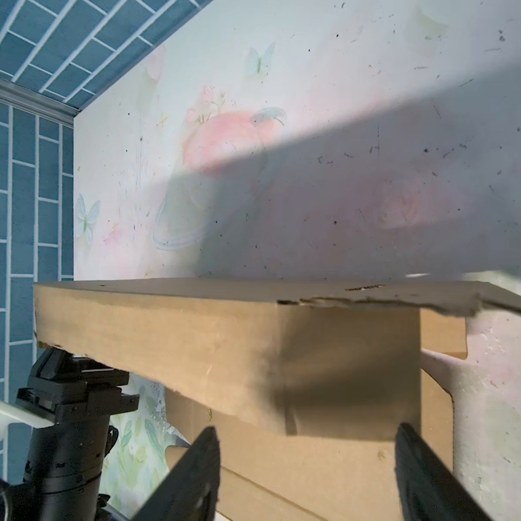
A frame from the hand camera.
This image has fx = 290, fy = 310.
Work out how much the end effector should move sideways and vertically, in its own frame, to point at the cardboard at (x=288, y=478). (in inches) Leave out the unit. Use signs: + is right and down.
[-0.5, 9.0]

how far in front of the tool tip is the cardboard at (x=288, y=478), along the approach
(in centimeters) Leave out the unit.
12.1

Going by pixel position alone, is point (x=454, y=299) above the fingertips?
yes

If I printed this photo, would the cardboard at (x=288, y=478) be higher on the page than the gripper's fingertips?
no

